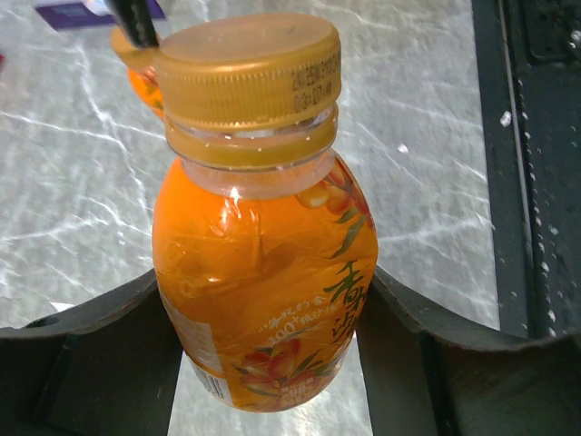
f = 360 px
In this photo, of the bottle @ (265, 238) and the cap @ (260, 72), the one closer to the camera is the cap.
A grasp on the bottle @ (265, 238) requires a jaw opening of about 0.056 m.
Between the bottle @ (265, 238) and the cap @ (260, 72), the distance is 0.036 m.
